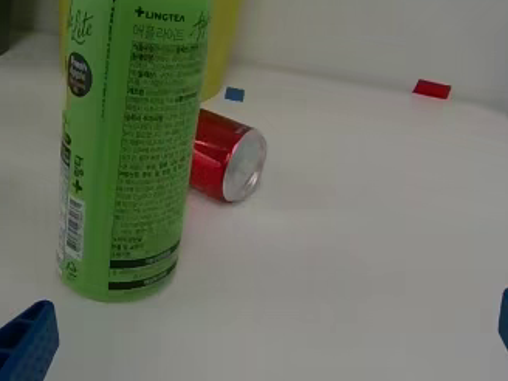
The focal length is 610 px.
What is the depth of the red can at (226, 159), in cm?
40.7
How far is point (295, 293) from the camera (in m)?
0.34
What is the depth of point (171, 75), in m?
0.26
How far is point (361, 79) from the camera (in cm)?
73.8
